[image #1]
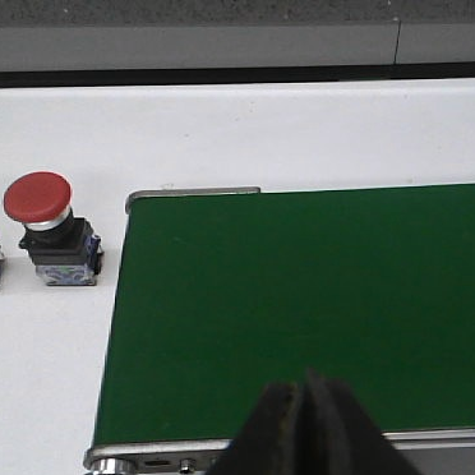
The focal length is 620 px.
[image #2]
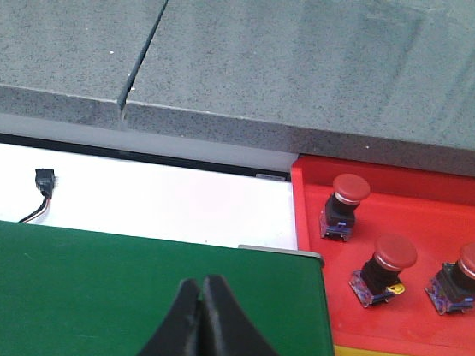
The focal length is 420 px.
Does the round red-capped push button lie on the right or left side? Right.
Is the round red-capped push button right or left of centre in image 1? Left.
